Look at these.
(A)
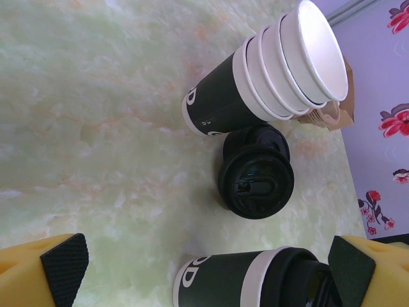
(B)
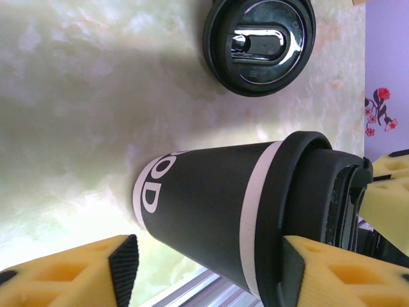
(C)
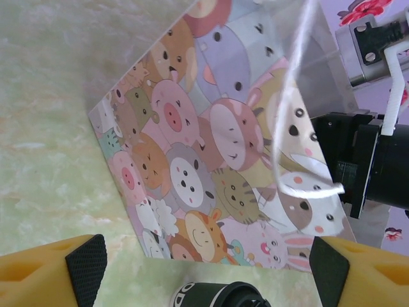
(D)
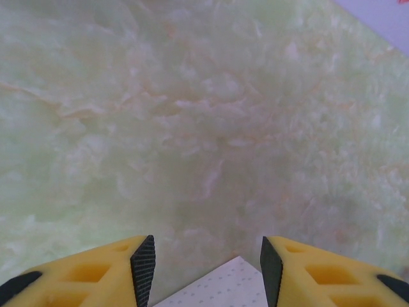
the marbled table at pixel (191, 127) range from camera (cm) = 24
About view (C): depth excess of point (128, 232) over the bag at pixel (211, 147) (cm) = 14
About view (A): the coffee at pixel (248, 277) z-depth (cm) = 18
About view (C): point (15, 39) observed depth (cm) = 30
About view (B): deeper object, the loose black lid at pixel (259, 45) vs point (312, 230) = loose black lid at pixel (259, 45)
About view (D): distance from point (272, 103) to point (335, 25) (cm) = 14
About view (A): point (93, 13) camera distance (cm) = 25
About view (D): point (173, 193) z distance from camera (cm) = 24
